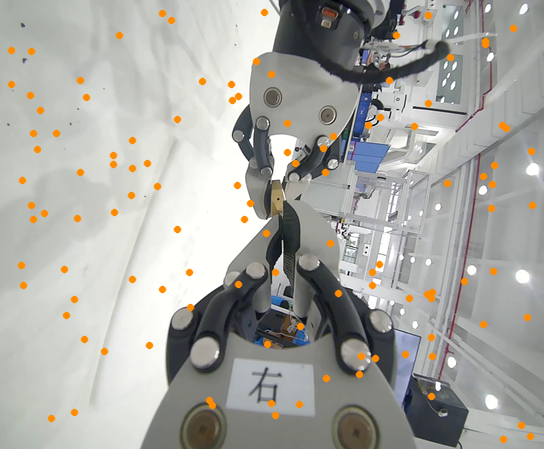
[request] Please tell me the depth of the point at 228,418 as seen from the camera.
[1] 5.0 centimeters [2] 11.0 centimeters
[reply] 1
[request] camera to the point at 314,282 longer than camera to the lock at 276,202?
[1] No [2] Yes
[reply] 1
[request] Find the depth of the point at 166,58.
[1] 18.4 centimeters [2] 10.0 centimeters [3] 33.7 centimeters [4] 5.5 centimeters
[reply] 1
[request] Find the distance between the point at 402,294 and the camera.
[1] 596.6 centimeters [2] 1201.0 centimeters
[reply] 1
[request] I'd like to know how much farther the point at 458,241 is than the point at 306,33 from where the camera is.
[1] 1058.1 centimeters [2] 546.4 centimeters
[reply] 2
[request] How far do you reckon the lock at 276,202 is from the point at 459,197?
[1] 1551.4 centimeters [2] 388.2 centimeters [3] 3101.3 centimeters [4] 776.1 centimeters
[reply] 4
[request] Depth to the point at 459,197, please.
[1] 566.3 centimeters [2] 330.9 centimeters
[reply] 1
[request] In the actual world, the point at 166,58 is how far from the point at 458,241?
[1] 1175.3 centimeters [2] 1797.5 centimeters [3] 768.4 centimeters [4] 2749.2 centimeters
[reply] 3
